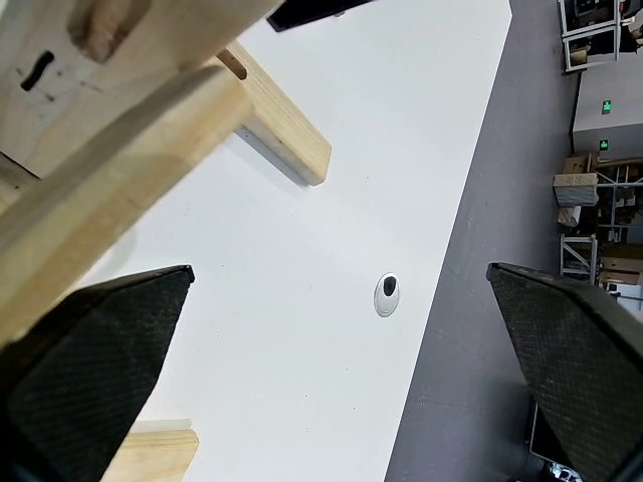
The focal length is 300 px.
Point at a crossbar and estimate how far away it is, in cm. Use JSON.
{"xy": [112, 181], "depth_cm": 5.9}
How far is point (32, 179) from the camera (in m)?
0.139
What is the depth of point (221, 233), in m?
0.220
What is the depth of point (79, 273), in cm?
6.1
